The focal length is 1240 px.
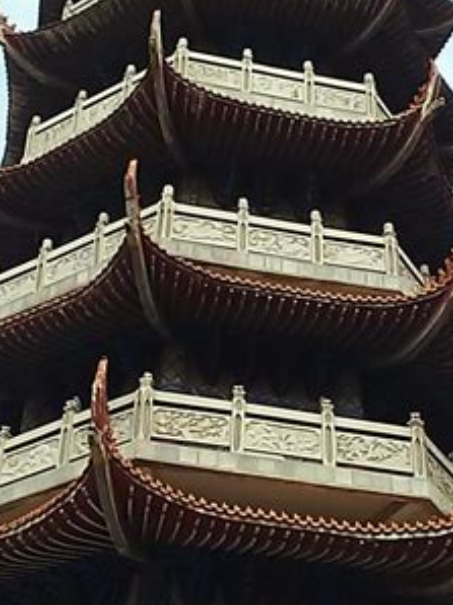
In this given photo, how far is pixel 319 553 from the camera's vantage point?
13.2 m

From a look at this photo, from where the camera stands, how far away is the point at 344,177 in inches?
732

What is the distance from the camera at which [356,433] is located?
14.7 m

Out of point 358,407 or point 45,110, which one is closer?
point 358,407

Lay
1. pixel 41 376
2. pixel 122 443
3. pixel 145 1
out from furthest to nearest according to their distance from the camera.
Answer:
pixel 145 1
pixel 41 376
pixel 122 443

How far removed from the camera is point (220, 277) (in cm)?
1512

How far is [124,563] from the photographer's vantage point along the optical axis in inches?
545

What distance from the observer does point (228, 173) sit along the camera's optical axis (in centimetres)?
1826

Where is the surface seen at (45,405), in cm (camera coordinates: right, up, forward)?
(-245, -139, 1676)

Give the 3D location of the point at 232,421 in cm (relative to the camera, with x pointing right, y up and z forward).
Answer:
(7, -137, 1424)

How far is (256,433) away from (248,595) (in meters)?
1.84

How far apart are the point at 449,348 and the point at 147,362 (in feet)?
13.2

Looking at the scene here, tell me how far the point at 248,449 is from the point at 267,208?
16.9ft

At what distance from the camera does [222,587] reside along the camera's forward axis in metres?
13.7

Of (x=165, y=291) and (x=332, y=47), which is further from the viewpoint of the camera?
(x=332, y=47)

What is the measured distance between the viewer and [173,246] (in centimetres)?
1622

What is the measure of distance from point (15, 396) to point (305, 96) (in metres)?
6.37

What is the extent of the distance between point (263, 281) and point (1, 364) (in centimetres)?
373

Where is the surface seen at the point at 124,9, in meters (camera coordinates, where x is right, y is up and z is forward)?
(-1.65, 4.76, 20.22)

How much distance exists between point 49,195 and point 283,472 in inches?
276

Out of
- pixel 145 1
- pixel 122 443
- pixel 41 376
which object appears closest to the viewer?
pixel 122 443

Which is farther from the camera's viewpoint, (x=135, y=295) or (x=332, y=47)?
(x=332, y=47)

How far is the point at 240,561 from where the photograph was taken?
13781 millimetres
